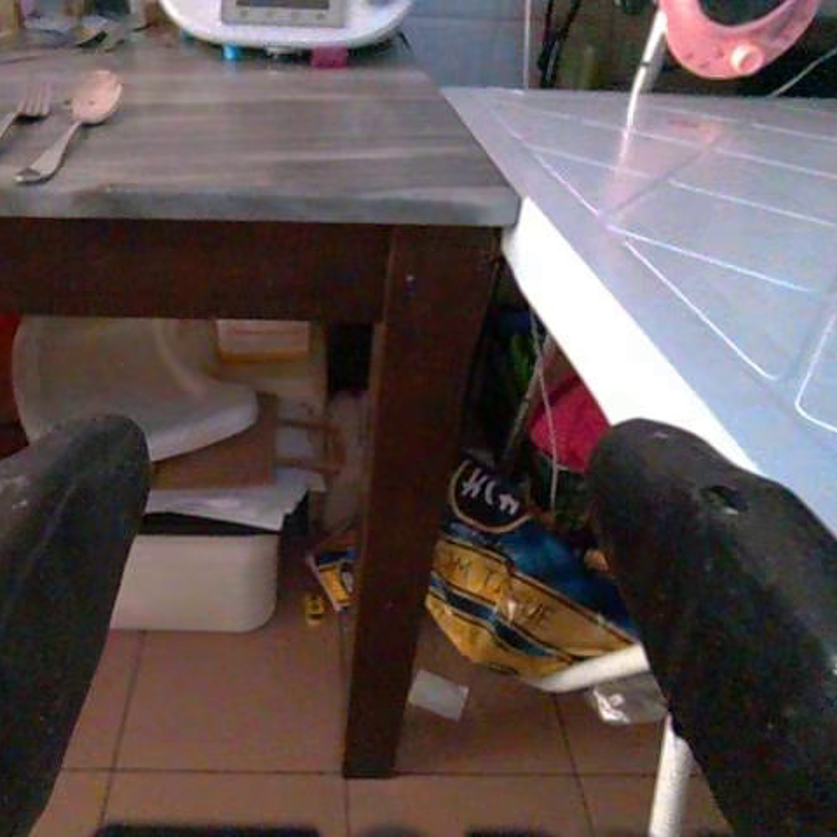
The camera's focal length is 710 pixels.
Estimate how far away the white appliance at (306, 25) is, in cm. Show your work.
Physical span ≈ 21.9 cm
Endpoints: (178, 25), (398, 25)
Apparent span = 398 − 178 = 220 px
Distance from the camera = focal length × physical span / apparent span = 710 × 21.9 / 220 = 70.7 cm
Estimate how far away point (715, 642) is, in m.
0.072
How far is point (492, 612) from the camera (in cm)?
82.3
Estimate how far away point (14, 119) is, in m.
0.471
